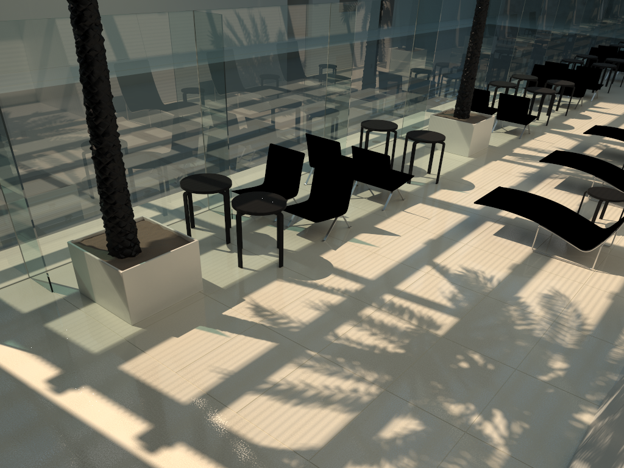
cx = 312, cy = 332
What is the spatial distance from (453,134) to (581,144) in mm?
3396

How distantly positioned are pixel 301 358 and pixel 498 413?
1.93 metres

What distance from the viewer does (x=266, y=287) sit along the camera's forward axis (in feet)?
21.0

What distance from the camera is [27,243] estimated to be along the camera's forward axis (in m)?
5.95

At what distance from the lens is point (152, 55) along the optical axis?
255 inches

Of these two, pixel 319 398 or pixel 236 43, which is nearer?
pixel 319 398

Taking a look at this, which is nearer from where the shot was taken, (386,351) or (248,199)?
(386,351)

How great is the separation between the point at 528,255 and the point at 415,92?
5598mm

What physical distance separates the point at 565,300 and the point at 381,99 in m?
6.28

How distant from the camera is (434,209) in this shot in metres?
8.56

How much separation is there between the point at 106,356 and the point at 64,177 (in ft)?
8.01

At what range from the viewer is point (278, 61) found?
320 inches

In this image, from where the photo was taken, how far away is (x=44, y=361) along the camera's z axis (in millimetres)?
5125

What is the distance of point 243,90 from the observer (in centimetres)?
780

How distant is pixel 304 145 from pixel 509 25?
8.45 meters

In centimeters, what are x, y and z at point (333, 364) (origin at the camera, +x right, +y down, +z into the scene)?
(21, 31, 526)

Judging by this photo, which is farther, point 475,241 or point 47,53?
point 475,241

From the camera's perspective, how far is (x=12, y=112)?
5513 mm

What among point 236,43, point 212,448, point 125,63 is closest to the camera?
point 212,448

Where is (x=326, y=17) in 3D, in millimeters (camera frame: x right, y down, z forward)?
(241, -5073, 8560)

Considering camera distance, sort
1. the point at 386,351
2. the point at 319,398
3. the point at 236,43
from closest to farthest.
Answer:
the point at 319,398 < the point at 386,351 < the point at 236,43

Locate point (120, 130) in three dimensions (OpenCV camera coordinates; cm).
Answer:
(-236, -249, 654)

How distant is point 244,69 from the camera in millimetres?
7655
